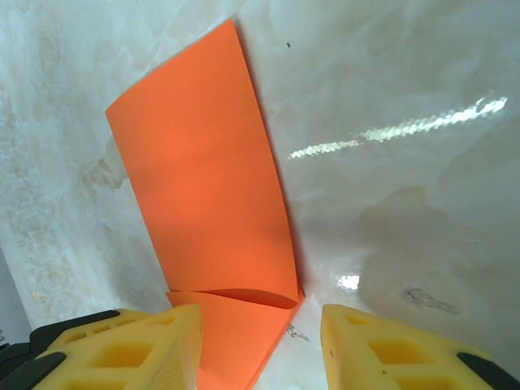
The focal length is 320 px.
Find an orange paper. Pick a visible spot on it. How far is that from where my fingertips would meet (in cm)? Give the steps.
Where the fingertips would meet: at (262, 319), depth: about 9.3 cm
Orange paper: at (188, 130), depth: about 12.9 cm
Ahead = object depth - fingertip depth = 12.9 - 9.3 = 3.6 cm
Right of the fingertips: about -2.9 cm
Down from the fingertips: about -6.3 cm
Straight-line distance = sqrt(ahead^2 + right^2 + down^2) = sqrt(3.6^2 + (-2.9)^2 + (-6.3)^2) = 7.8 cm
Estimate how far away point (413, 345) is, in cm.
6.8
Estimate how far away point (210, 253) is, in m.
0.142
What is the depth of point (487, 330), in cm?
7.8
